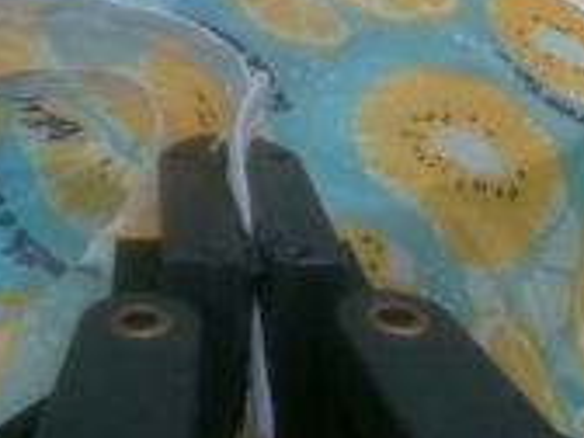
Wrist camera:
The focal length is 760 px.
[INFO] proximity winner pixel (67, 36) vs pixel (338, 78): pixel (67, 36)
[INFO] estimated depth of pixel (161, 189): 0.092 meters
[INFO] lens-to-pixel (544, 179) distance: 0.172 meters
